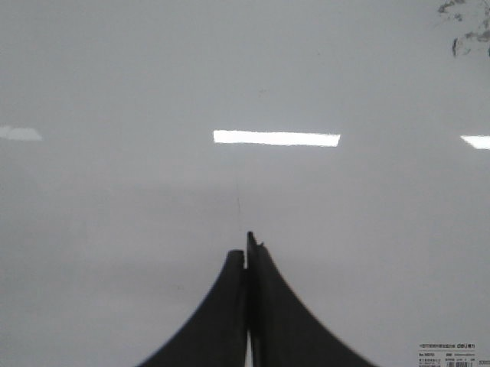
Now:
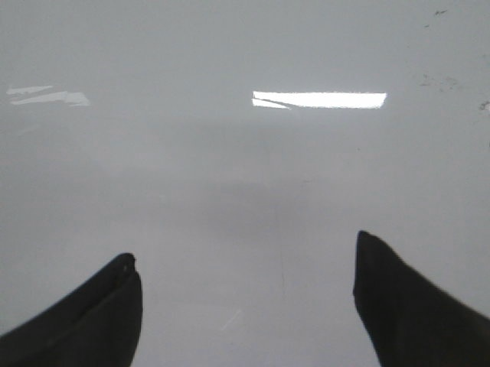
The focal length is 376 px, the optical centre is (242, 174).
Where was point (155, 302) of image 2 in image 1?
[86, 237]
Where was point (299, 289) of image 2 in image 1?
[257, 213]
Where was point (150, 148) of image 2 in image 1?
[86, 53]
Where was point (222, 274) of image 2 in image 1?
[168, 198]
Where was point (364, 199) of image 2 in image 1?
[326, 107]
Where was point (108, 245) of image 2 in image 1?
[30, 169]
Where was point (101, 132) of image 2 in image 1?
[29, 35]
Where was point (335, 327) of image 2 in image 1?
[298, 256]
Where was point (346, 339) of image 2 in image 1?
[311, 270]
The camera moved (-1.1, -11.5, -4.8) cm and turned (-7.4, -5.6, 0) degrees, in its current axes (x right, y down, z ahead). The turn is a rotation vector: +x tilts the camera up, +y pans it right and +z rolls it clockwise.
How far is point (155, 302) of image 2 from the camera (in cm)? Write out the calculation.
Match in image 1: (86, 237)
Lens distortion: small
Without the rotation = (86, 237) rotated by (7.4, 5.6, 0) degrees = (129, 187)
Parallax in y = 187 - 302 = -115 px
Pixels from centre = 187 - 174 = 13 px
Depth = (focal length · move down - pixels from centre · move ahead) / parallax = (376 · (-11.5) - 13 · (-4.8)) / (-115) = (-4324 - (-62.4)) / (-115) = -4261.6 / (-115) = 37.1 cm
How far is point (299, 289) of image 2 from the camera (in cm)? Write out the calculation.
Match in image 1: (257, 213)
Lens distortion: small
Without the rotation = (257, 213) rotated by (7.4, 5.6, 0) degrees = (294, 164)
Parallax in y = 164 - 289 = -125 px
Pixels from centre = 164 - 174 = -10 px
Depth = (focal length · move down - pixels from centre · move ahead) / parallax = (376 · (-11.5) - (-10) · (-4.8)) / (-125) = (-4324 - 48) / (-125) = -4372 / (-125) = 35.0 cm
